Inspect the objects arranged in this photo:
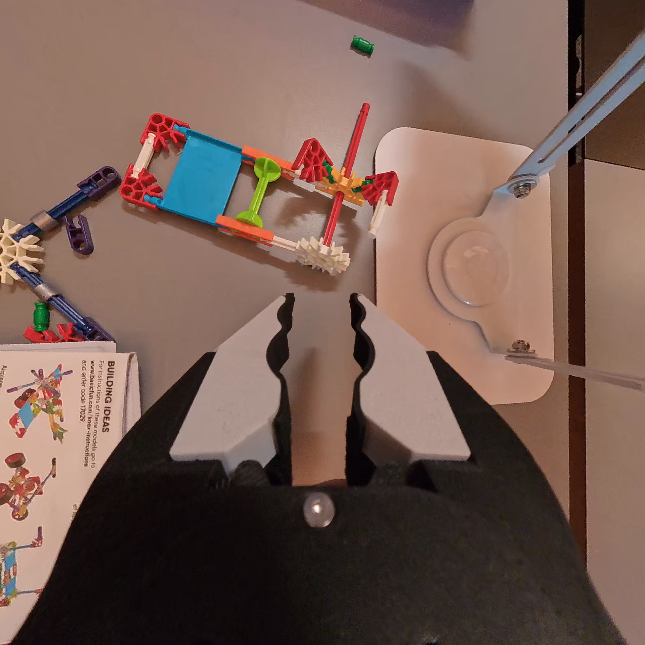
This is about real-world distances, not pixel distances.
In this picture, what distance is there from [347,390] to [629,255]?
31.7 cm

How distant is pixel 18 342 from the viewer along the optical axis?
0.540ft

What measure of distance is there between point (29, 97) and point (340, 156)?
201mm

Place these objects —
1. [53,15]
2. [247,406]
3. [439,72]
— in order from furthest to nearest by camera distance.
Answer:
1. [439,72]
2. [53,15]
3. [247,406]

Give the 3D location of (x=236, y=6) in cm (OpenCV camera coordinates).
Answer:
(-6.2, -22.9, 19.6)

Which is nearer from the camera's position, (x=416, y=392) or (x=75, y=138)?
(x=416, y=392)

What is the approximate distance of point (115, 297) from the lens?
17.6 centimetres

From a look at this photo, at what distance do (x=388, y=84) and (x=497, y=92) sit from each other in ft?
0.34

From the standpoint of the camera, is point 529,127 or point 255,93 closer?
point 255,93

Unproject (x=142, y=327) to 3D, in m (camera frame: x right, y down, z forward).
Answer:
(-0.119, 0.003, 0.179)

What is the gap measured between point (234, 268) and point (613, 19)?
1.474 feet

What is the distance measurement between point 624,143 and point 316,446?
0.42 meters

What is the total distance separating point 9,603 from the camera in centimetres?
14.1

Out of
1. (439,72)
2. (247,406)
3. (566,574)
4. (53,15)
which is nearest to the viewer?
(566,574)

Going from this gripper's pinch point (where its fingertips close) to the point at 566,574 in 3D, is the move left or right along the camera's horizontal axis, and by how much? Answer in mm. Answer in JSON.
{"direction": "right", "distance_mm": 40}

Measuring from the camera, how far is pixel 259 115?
0.20m

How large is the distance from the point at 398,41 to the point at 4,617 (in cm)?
45.3

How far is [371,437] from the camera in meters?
0.07

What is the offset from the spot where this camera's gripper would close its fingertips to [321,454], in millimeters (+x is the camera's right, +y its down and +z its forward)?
(-1, 113, 50)

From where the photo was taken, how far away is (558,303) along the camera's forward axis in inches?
9.85

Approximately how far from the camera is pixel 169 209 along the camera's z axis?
17.4cm

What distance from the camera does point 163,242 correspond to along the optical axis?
0.18 metres

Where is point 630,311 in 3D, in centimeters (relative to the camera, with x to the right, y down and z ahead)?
(30.6, -1.1, 26.9)

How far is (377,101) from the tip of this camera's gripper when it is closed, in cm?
18.1

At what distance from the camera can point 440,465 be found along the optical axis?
0.06 m

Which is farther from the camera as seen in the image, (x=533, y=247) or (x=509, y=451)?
(x=533, y=247)

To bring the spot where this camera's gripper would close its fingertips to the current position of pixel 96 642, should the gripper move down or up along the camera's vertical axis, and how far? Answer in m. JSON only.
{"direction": "down", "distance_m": 0.057}
